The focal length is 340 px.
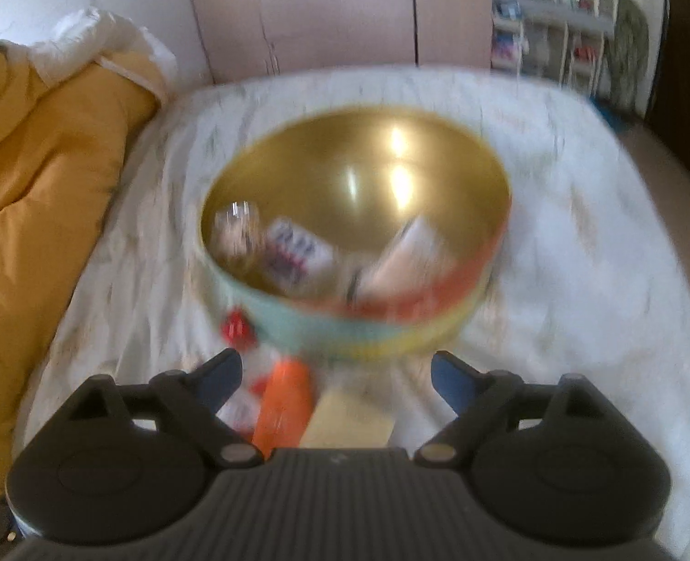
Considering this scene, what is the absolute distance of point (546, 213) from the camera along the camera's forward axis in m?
0.313

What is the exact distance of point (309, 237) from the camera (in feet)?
1.005

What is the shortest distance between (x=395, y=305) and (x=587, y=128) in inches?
18.91

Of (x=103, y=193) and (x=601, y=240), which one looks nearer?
(x=601, y=240)

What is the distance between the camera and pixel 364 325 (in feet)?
0.704

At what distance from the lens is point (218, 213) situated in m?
0.285

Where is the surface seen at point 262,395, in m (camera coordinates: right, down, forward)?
(-0.066, 0.092, 0.257)

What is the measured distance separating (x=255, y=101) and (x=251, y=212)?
36.1 centimetres

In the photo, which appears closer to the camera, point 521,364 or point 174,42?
point 521,364

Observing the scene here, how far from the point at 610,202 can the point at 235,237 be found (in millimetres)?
409

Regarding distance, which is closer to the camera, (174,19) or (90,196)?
(90,196)

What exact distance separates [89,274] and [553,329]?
503 mm

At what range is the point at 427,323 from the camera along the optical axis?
23.1 centimetres

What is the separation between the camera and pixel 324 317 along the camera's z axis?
0.685 ft

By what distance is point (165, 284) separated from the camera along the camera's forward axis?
32.2 cm

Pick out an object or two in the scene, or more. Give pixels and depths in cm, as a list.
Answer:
- tin (476, 297): 26.0 cm
- tissue pack (407, 256): 25.3 cm

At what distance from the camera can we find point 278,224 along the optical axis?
322 millimetres

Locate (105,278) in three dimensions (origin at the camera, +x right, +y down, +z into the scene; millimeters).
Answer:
(-292, 0, 343)
